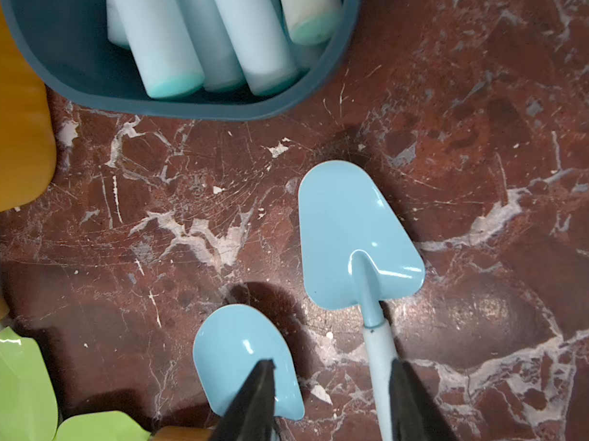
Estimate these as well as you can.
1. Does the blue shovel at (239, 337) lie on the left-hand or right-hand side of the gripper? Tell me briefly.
Pretty sure it's left.
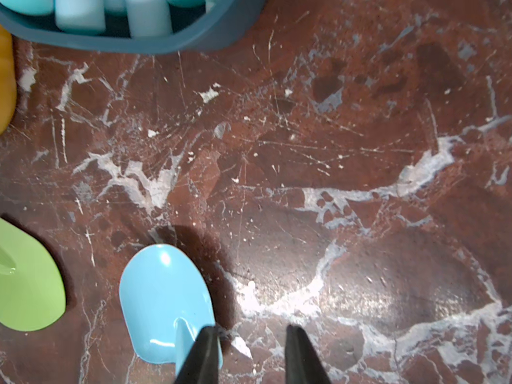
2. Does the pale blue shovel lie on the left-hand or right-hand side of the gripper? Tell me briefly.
Pretty sure it's left.
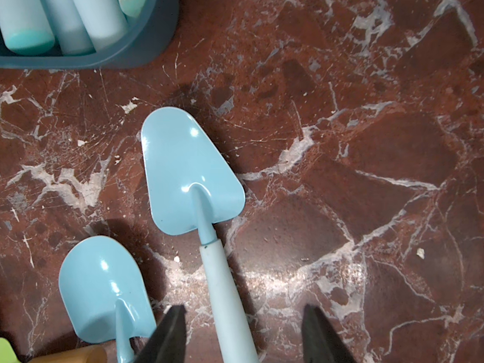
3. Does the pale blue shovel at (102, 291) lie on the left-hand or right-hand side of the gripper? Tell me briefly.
Pretty sure it's left.
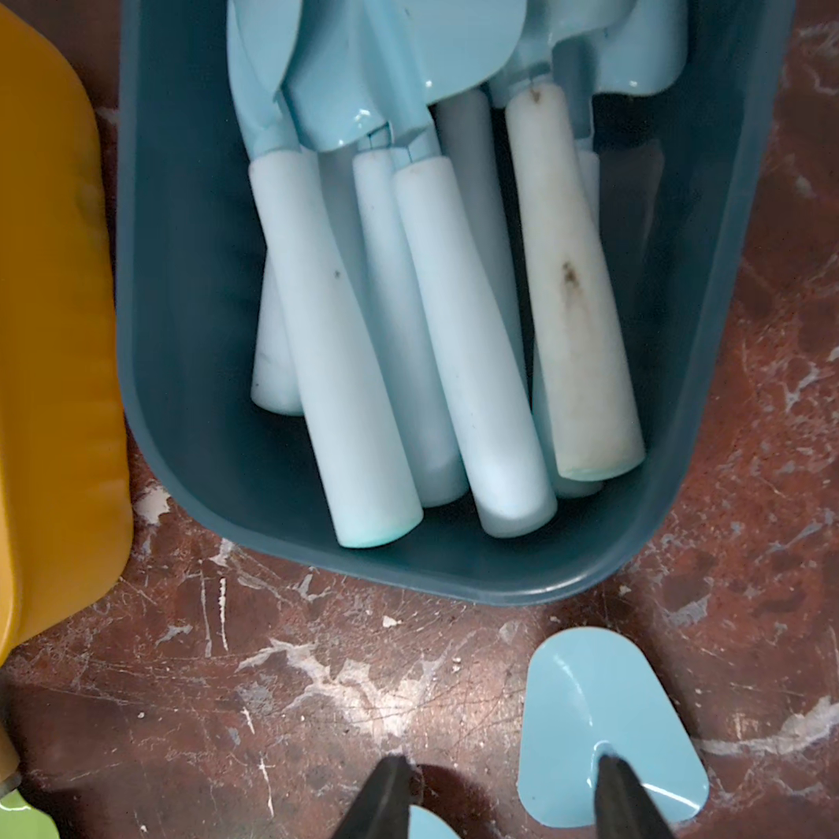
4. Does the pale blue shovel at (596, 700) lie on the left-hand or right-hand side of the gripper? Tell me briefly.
Pretty sure it's right.
